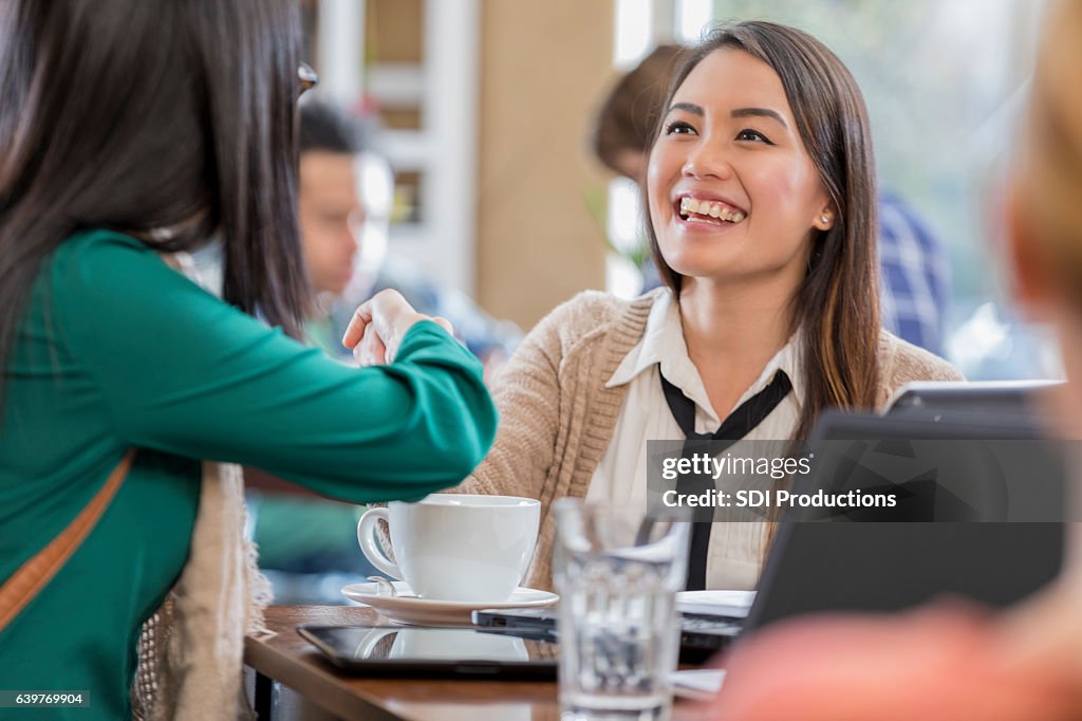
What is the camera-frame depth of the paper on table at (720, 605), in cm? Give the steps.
Opposite edges: (677, 601), (751, 605)
Real span across the view ≈ 5.2 cm
Span in pixels = sqrt((751 - 677)^2 + (605 - 601)^2) = 74 px
Focal length ≈ 3180 px
Depth = focal length * real span / span in pixels = 3180 * 5.2 / 74 = 223.5 cm
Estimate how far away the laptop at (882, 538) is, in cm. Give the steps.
Opposite edges: (738, 623), (1063, 456)
Real span across the view ≈ 22.1 cm
Span in pixels = sqrt((1063 - 738)^2 + (623 - 456)^2) = 365 px
Depth = focal length * real span / span in pixels = 3180 * 22.1 / 365 = 192.5 cm
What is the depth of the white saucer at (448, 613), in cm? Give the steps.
Opposite edges: (342, 595), (556, 604)
Real span across the view ≈ 14.7 cm
Span in pixels = sqrt((556 - 342)^2 + (604 - 595)^2) = 214 px
Depth = focal length * real span / span in pixels = 3180 * 14.7 / 214 = 218.4 cm
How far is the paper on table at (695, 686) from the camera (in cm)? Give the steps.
Opposite edges: (671, 679), (723, 679)
Real span across the view ≈ 3.3 cm
Span in pixels = 723 - 671 = 52 px
Depth = focal length * real span / span in pixels = 3180 * 3.3 / 52 = 201.8 cm
